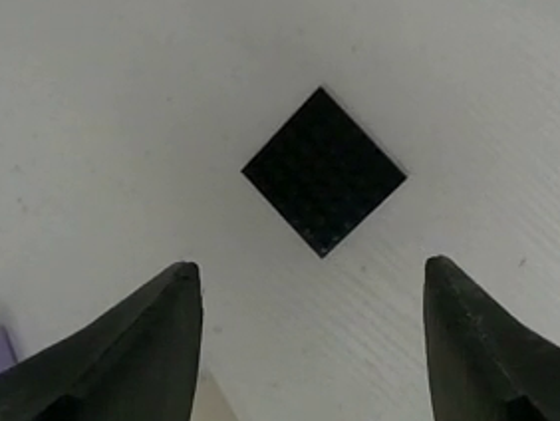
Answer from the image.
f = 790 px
Q1. In the actual world, the surface at (x=70, y=163) is how far from the surface at (x=443, y=298)?
A1. 10.1 in

Q2. How far is the surface at (x=320, y=116) from the surface at (x=398, y=380)?
A2. 4.3 in

Q3. Need depth of the surface at (x=70, y=163) from the camera.
A3. 13.6 in

Q4. Now determine: the surface at (x=140, y=358) or the surface at (x=237, y=173), which is farther from the camera?
A4. the surface at (x=237, y=173)

Q5. Measure the straight-line distance from the surface at (x=330, y=318) to the surface at (x=140, y=358).
A5. 8.5 in

Q6. between the surface at (x=443, y=298) and the surface at (x=398, y=380) which is further from camera
A6. the surface at (x=398, y=380)

Q7. Is the separation between the surface at (x=320, y=116) and the camera under 30 in? Write 1 for yes and 0 for no.
A7. 1

Q8. what depth is the surface at (x=330, y=318) at
A8. 12.4 in

